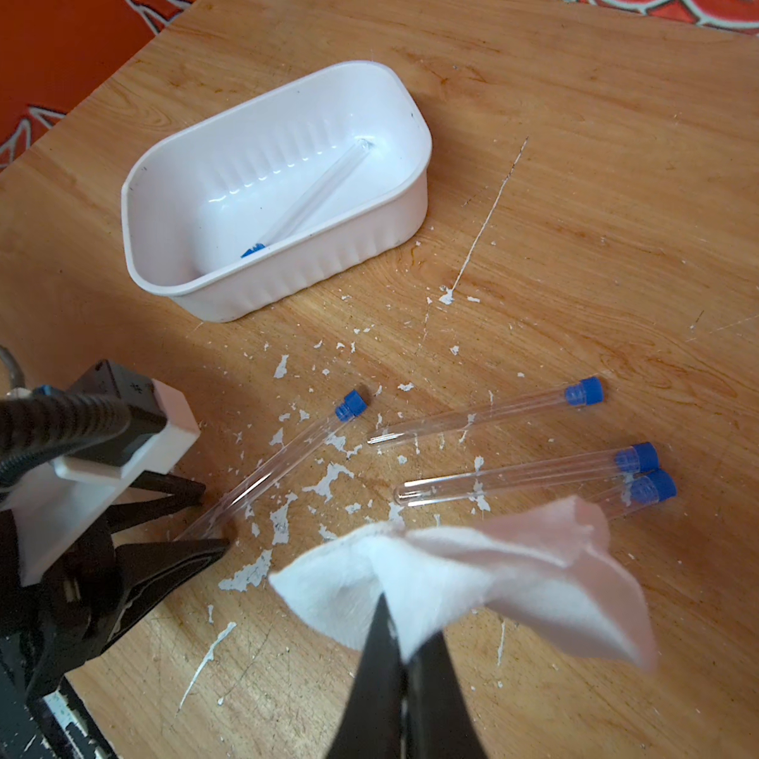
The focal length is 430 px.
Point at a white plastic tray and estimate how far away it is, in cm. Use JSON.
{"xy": [214, 183], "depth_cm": 41.0}
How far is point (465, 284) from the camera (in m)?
0.341
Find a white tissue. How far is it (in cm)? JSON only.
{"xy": [433, 575], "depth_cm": 8.7}
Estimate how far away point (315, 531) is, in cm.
28.3
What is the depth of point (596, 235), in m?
0.339
